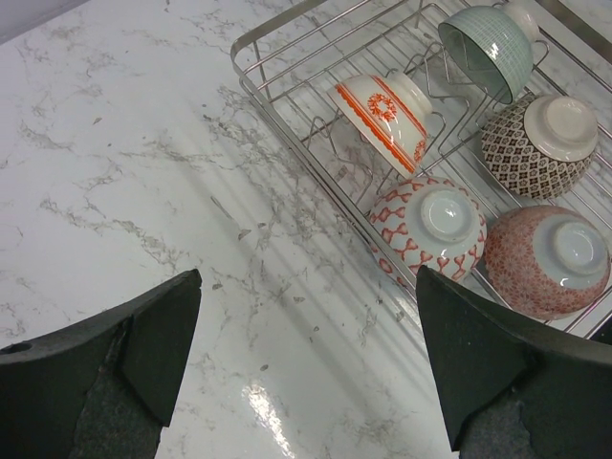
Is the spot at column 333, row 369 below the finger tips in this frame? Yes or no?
Yes
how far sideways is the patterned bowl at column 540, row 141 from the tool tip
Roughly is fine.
22 cm to the right
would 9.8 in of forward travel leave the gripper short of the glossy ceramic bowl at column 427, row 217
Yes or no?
No
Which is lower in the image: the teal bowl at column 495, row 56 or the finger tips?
The finger tips
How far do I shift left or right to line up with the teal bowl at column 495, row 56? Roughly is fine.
17 cm to the right
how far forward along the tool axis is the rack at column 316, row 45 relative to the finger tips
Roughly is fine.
About 41 cm
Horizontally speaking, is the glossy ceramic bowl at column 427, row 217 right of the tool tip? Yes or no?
Yes
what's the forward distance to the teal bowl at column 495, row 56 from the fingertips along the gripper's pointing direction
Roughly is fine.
About 26 cm
